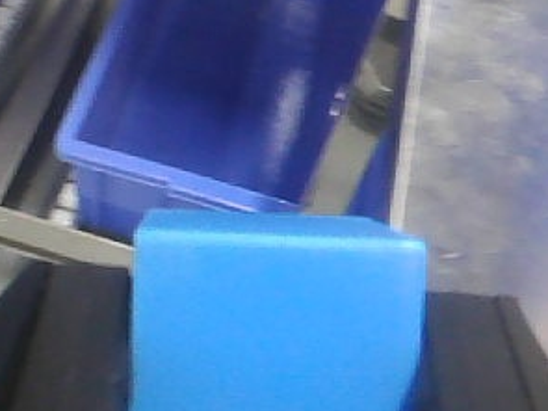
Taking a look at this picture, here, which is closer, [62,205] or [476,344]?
[476,344]

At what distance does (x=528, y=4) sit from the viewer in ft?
1.53

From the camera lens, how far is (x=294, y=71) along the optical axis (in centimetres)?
108.1

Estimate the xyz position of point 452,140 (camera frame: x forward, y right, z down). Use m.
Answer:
(0.395, 0.076, -0.028)

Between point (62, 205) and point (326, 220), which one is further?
point (62, 205)

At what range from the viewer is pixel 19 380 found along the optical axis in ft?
0.30

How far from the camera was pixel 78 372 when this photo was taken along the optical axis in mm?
94

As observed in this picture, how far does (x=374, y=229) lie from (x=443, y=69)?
12.85 inches

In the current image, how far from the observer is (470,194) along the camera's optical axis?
379mm

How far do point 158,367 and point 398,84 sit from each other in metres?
0.34

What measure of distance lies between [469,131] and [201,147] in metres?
0.61

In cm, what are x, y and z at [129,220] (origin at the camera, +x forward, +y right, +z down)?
(91.5, -14.4, 1.5)

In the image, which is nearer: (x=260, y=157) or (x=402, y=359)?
(x=402, y=359)

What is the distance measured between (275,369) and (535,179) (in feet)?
1.01

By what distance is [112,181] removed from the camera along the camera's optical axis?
842 mm

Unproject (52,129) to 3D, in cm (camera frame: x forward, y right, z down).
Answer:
(101.3, -24.5, -8.5)

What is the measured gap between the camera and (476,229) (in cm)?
36.8

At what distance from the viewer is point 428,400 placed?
0.10 metres

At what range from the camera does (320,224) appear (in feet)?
0.36

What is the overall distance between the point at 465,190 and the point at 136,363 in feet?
0.95

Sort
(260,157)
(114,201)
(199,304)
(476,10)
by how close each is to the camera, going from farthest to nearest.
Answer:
(260,157), (114,201), (476,10), (199,304)

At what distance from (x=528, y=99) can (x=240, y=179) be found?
57.3 centimetres

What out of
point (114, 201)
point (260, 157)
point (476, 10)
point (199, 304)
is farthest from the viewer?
point (260, 157)
